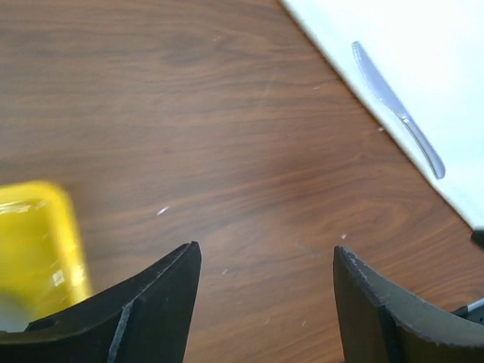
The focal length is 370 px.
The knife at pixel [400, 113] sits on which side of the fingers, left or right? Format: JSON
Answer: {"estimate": "right"}
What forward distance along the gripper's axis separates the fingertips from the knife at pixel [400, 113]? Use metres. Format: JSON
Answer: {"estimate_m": 0.303}
